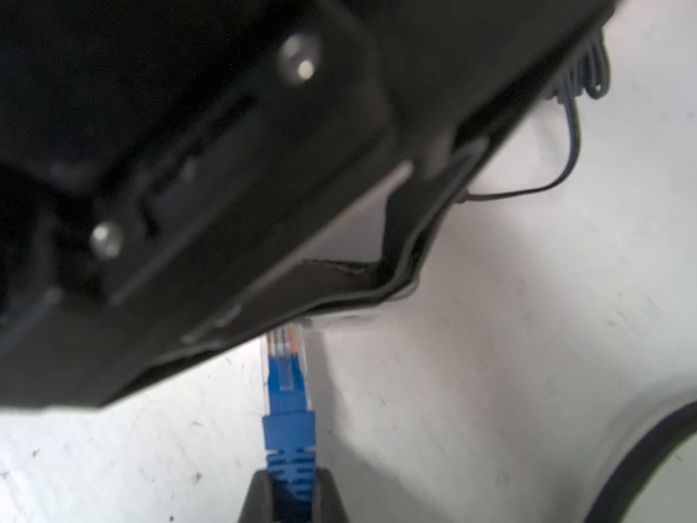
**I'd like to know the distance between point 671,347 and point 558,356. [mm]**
46

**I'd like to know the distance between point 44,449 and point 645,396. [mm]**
188

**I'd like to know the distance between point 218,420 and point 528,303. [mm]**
112

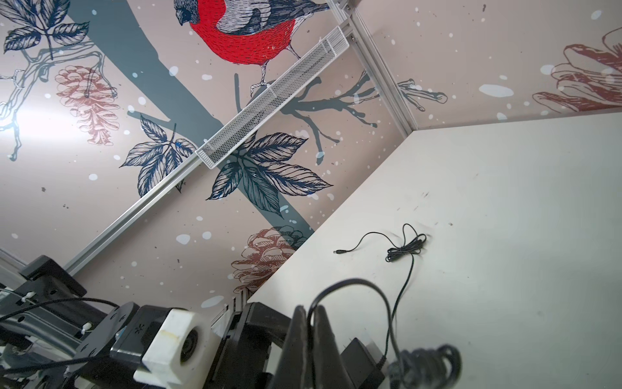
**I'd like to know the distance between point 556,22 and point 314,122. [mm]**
501

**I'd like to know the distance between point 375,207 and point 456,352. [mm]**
323

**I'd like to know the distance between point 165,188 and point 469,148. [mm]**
725

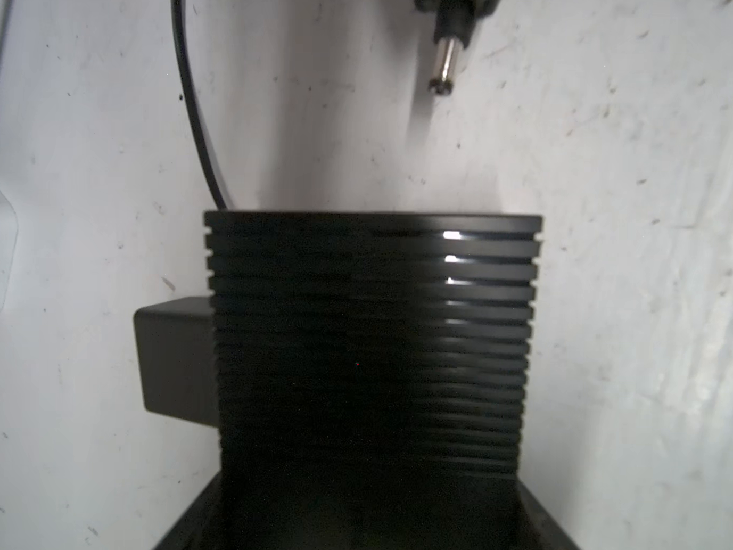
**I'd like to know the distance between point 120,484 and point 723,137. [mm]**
259

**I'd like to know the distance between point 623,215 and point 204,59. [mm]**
136

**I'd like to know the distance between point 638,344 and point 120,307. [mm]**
193

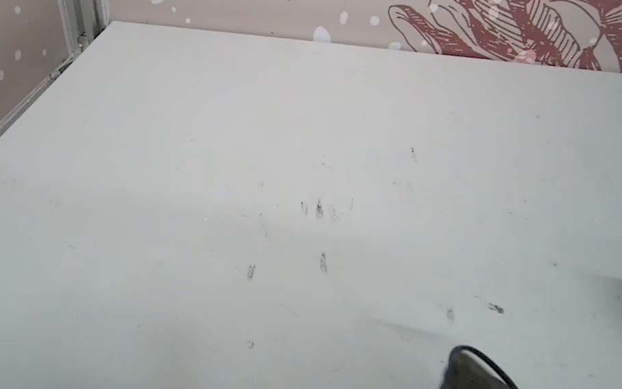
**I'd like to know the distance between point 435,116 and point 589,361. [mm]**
179

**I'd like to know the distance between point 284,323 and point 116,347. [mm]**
81

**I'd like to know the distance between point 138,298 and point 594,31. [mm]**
469

